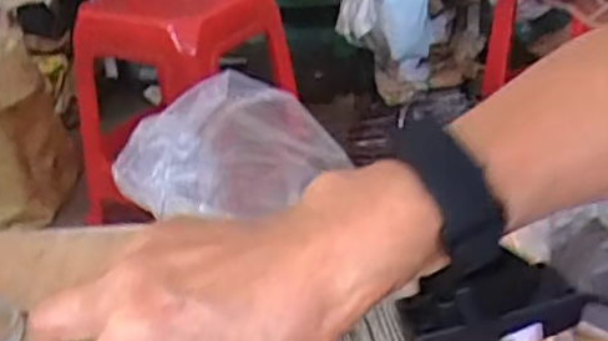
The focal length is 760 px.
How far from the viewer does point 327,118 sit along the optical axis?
212.6 cm

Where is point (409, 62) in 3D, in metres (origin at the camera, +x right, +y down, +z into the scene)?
(0.278, -0.284, 2.015)

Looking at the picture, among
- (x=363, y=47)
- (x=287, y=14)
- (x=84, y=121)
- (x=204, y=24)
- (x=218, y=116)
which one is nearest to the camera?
(x=218, y=116)

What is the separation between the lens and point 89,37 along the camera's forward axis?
147.4 centimetres

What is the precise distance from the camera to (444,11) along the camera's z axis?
2.070m

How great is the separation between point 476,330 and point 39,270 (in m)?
0.278

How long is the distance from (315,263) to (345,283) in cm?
1.3

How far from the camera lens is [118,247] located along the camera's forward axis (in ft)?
1.545

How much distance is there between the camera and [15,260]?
18.42 inches

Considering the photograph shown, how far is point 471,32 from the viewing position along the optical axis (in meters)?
2.177

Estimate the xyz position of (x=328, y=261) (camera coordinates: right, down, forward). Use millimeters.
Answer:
(9, 33, 276)

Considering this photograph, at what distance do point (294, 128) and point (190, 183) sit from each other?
7.7 centimetres

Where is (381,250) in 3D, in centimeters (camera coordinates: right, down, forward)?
(2.8, 2.9, 27.7)

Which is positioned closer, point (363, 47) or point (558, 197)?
point (558, 197)

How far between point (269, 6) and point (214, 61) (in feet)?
0.560

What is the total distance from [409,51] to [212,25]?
0.710m

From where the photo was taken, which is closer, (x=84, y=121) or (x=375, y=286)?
(x=375, y=286)

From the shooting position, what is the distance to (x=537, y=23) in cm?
205.4

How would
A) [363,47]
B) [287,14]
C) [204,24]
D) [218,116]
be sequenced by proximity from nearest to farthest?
[218,116] → [204,24] → [363,47] → [287,14]

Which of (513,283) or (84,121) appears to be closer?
(513,283)

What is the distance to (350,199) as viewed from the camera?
11.39 inches

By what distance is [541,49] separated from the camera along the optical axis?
2139 millimetres

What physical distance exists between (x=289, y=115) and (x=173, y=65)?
3.386 feet
